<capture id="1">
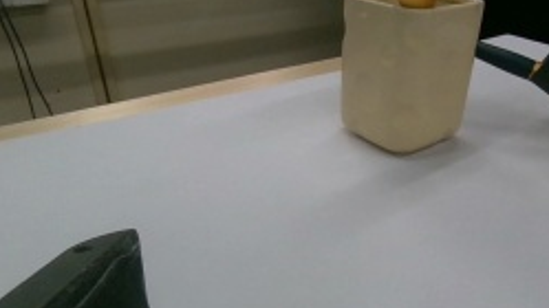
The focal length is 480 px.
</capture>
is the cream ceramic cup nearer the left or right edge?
right

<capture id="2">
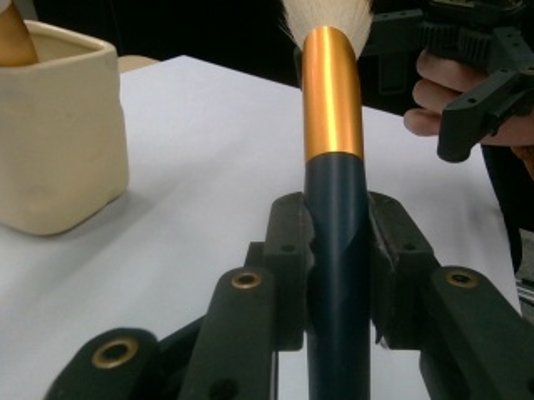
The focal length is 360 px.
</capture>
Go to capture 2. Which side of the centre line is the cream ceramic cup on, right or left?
left

